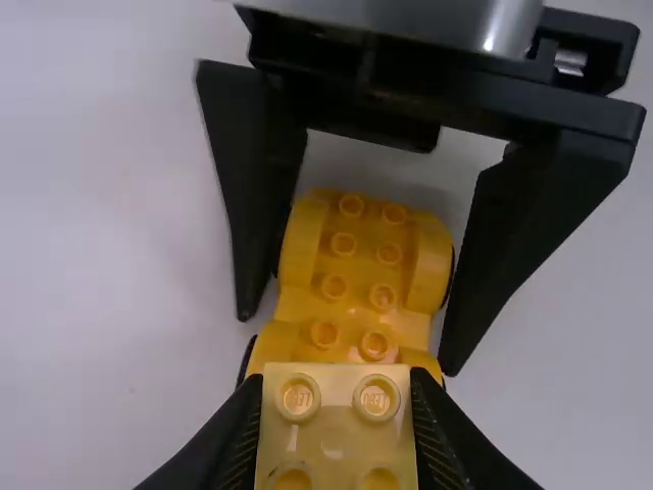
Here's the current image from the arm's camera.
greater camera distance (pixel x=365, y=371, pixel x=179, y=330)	pixel x=179, y=330
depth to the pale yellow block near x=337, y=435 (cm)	8.1
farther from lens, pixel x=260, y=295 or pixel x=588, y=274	pixel x=588, y=274
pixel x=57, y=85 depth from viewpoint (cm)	19.0
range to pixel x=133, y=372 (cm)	13.7
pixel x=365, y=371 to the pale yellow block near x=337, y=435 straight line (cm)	1.4
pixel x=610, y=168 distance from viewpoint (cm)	9.4
